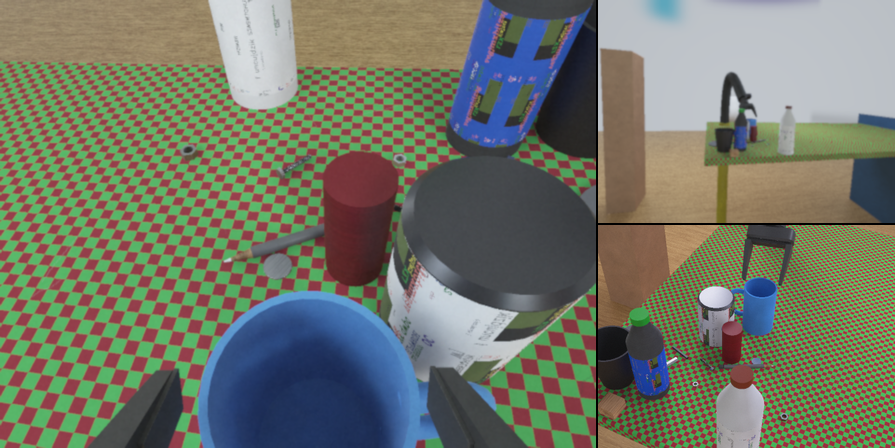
Question: Tell me how far into the scene the nut at pixel x=400, y=157 sits, measured from the camera. Roughly is fine.
Answer: 322 millimeters

Question: Of the pen at pixel x=280, y=243 and the bolt at pixel x=291, y=166, which is a longer way from the camera?
Answer: the bolt

Question: Which one's nearer, the bottle at pixel x=510, y=71 or the cylinder at pixel x=358, y=214?
Answer: the cylinder

Question: Find the depth of the mug at pixel x=313, y=380. Roughly is fine.
Answer: 222 millimeters

Question: Can you tell how far the coin at pixel x=277, y=266 is from the camera? Roughly is fine.
Answer: 270 millimeters

Question: Estimate the camera's range to the spot at x=268, y=41. Roughly is fine.
Answer: 326 millimeters

Question: Distance of the pen at pixel x=280, y=243 relative to the bolt at pixel x=291, y=166? Roughly is fine.
Answer: 76 millimeters

